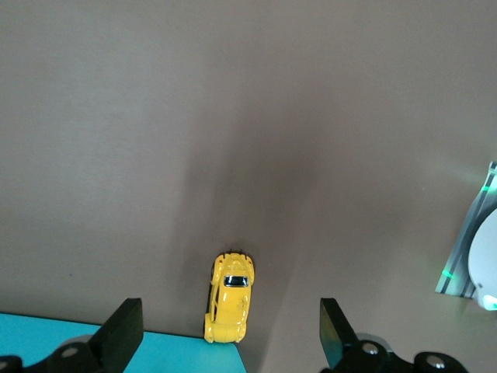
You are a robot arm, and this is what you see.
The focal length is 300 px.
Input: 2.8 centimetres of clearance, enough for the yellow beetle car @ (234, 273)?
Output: no
